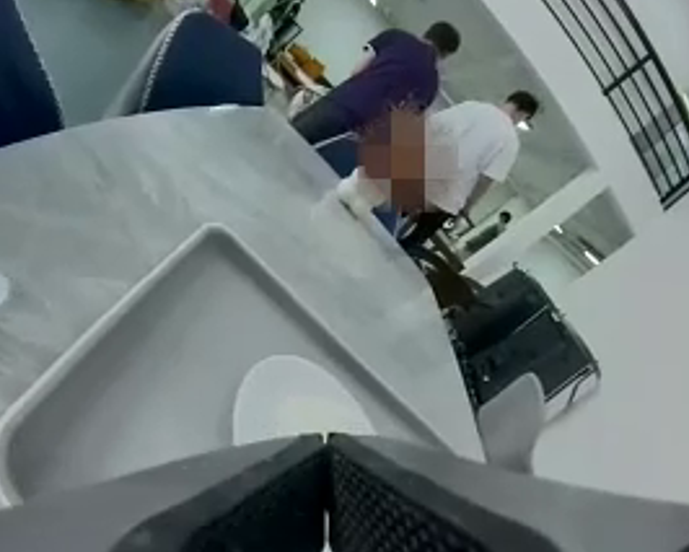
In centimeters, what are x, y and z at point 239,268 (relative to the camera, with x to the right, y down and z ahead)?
(-8.9, -0.6, 32.5)

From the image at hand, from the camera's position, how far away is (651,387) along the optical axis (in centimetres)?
252.6

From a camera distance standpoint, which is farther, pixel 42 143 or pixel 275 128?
pixel 275 128

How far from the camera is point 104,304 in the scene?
0.697 feet

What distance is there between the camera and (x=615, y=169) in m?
3.607

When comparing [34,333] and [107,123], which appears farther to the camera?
[107,123]

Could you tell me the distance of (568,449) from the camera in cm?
272.5

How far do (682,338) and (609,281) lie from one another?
920mm

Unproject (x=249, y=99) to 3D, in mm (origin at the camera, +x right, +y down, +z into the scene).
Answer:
(-189, -354, 724)

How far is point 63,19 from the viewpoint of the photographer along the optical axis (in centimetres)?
171.6

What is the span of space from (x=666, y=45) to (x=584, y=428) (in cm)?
380.2

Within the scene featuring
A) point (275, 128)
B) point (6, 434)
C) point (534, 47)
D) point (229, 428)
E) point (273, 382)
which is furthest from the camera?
point (534, 47)

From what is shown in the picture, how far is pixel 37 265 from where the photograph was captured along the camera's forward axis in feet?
0.612

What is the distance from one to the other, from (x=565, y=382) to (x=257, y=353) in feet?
10.255

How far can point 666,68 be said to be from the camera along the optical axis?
10.146 ft

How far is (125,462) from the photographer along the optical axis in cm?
16.0

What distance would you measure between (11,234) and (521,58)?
427.5 cm

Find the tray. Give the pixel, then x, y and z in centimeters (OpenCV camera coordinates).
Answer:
(94, 377), at (-11.6, 5.0, 16.2)
